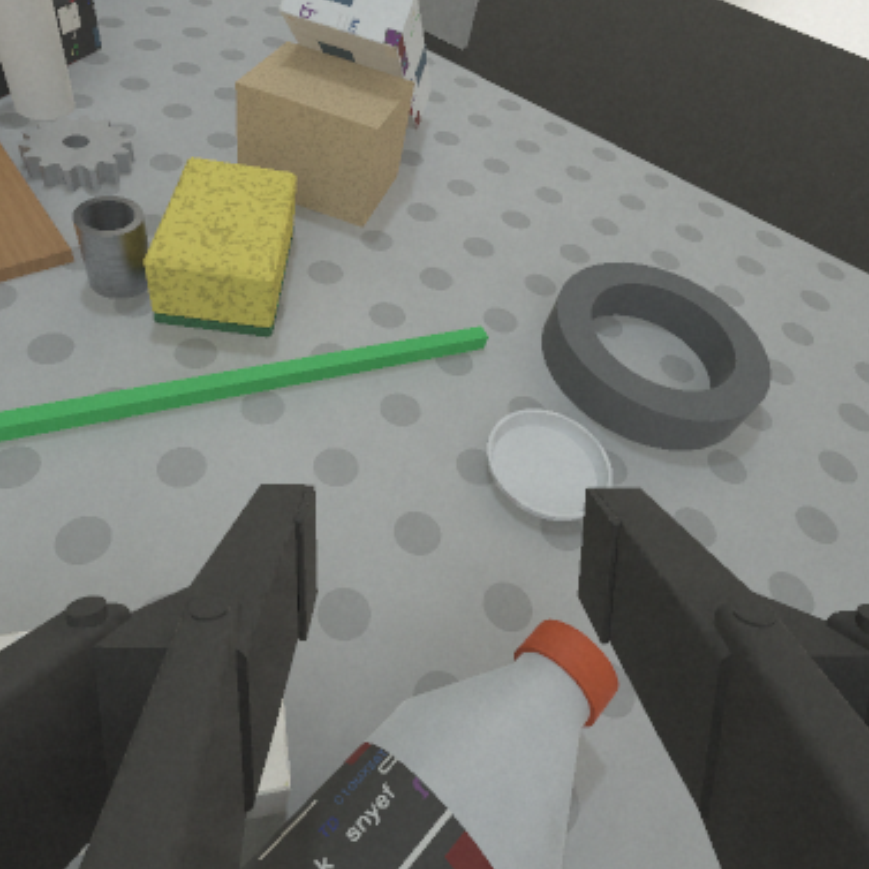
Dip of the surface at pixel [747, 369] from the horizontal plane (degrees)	1°
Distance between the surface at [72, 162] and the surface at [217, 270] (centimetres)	14.5 centimeters
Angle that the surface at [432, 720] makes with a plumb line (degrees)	47°
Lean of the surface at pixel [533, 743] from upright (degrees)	64°
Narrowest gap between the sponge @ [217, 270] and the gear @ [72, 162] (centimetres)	5.3 centimeters
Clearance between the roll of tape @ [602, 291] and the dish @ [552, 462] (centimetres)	1.6 centimeters
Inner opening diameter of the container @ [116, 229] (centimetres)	2.3 centimeters
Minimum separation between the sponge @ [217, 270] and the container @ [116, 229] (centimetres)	0.7 centimeters
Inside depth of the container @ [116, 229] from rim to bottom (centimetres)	3.3 centimeters
